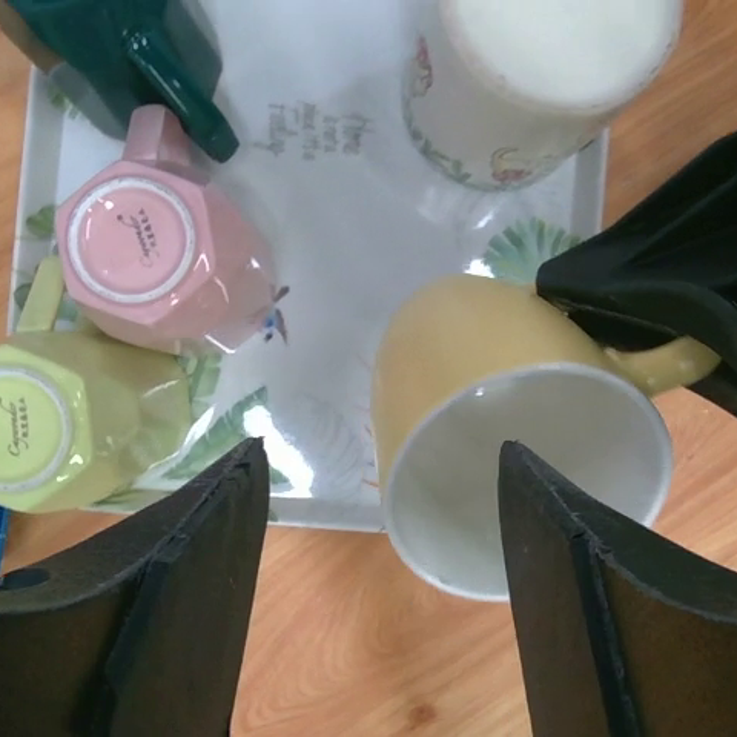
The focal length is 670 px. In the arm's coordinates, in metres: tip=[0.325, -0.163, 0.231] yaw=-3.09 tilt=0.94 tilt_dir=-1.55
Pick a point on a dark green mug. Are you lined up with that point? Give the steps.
Dark green mug: pixel (134, 45)
Spot straight below the gripper: (376, 443)
Gap right in the picture ≈ -0.101 m
Gap up in the picture ≈ 0.159 m
Picture right, in the arm's axes = (cos(yaw), sin(yaw)) = (cos(-3.09), sin(-3.09)) = (-0.999, -0.052)
Picture up, in the arm's axes = (-sin(yaw), cos(yaw)) = (0.052, -0.999)
Move = gap right · picture right + gap up · picture up = -0.101 · (-0.999, -0.052) + 0.159 · (0.052, -0.999) = (0.109, -0.154) m
Goal = tip + move = (0.325, -0.163) + (0.109, -0.154) = (0.434, -0.317) m
Length of the move = √(0.109² + (-0.154)²) = 0.189 m
Lined up (within 0.02 m)? 0.189 ≥ 0.02, so no
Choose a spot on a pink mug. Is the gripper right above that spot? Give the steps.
Pink mug: pixel (171, 283)
Spot straight below the gripper: (376, 443)
Gap right in the picture ≈ -0.076 m
Gap up in the picture ≈ 0.055 m
Picture right, in the arm's axes = (cos(yaw), sin(yaw)) = (cos(-3.09), sin(-3.09)) = (-0.999, -0.052)
Picture up, in the arm's axes = (-sin(yaw), cos(yaw)) = (0.052, -0.999)
Move = gap right · picture right + gap up · picture up = -0.076 · (-0.999, -0.052) + 0.055 · (0.052, -0.999) = (0.079, -0.051) m
Goal = tip + move = (0.325, -0.163) + (0.079, -0.051) = (0.404, -0.214) m
Length of the move = √(0.079² + (-0.051)²) = 0.094 m
Lined up (within 0.02 m)? 0.094 ≥ 0.02, so no
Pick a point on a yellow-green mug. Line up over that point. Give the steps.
Yellow-green mug: pixel (62, 415)
Spot straight below the gripper: (376, 443)
Gap right in the picture ≈ -0.116 m
Gap up in the picture ≈ 0.006 m
Picture right, in the arm's axes = (cos(yaw), sin(yaw)) = (cos(-3.09), sin(-3.09)) = (-0.999, -0.052)
Picture up, in the arm's axes = (-sin(yaw), cos(yaw)) = (0.052, -0.999)
Move = gap right · picture right + gap up · picture up = -0.116 · (-0.999, -0.052) + 0.006 · (0.052, -0.999) = (0.116, 0.000) m
Goal = tip + move = (0.325, -0.163) + (0.116, 0.000) = (0.441, -0.163) m
Length of the move = √(0.116² + 0.000²) = 0.116 m
Lined up before moving (within 0.02 m)? 0.116 ≥ 0.02, so no
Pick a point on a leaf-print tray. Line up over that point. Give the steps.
Leaf-print tray: pixel (373, 226)
Spot straight below the gripper: (376, 443)
Gap right in the picture ≈ 0.003 m
Gap up in the picture ≈ 0.109 m
Picture right, in the arm's axes = (cos(yaw), sin(yaw)) = (cos(-3.09), sin(-3.09)) = (-0.999, -0.052)
Picture up, in the arm's axes = (-sin(yaw), cos(yaw)) = (0.052, -0.999)
Move = gap right · picture right + gap up · picture up = 0.003 · (-0.999, -0.052) + 0.109 · (0.052, -0.999) = (0.003, -0.109) m
Goal = tip + move = (0.325, -0.163) + (0.003, -0.109) = (0.328, -0.272) m
Length of the move = √(0.003² + (-0.109)²) = 0.109 m
Lined up before moving (within 0.02 m)? 0.109 ≥ 0.02, so no
